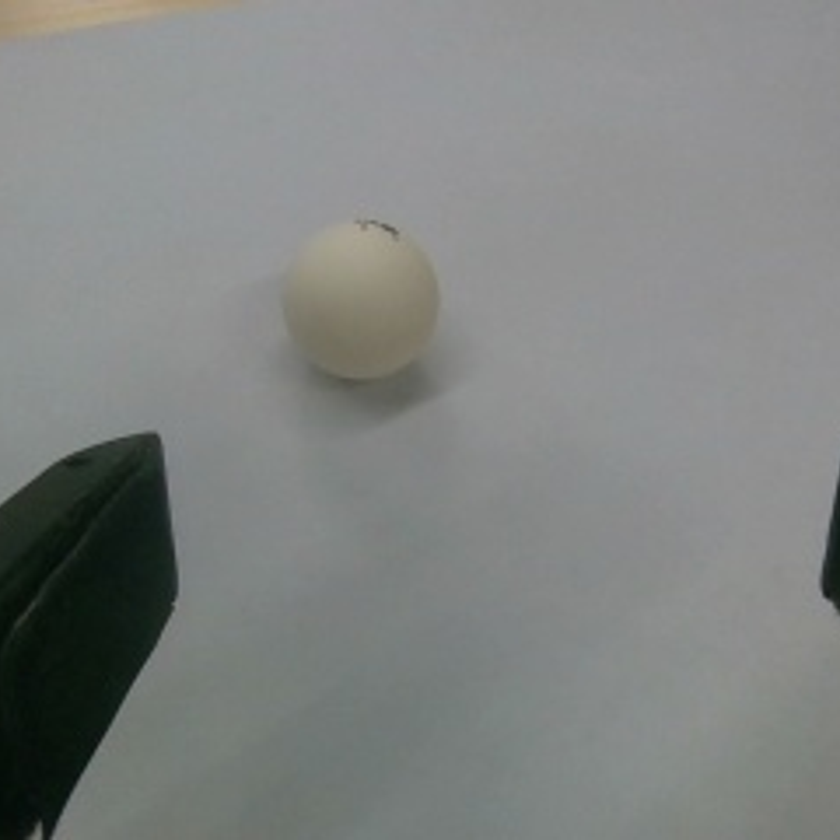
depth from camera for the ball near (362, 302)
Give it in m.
0.177 m.
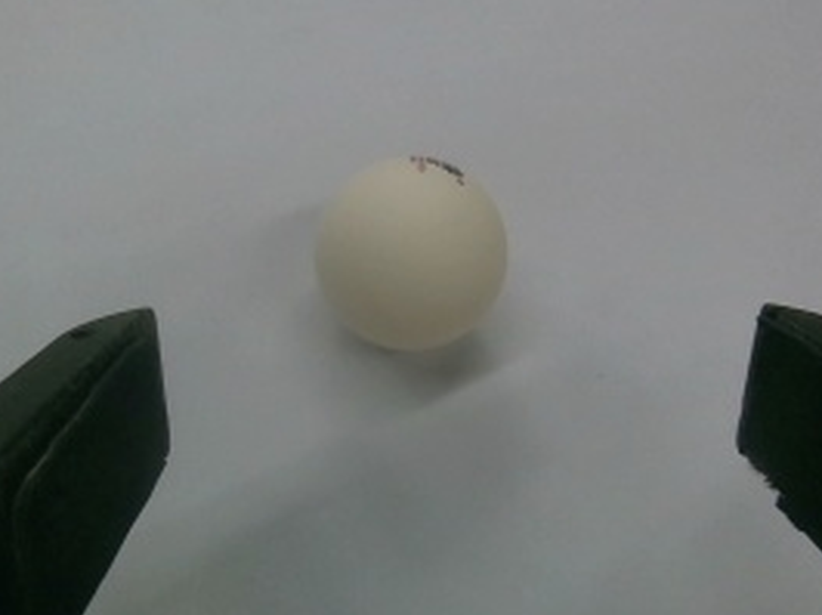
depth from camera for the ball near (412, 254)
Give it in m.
0.123 m.
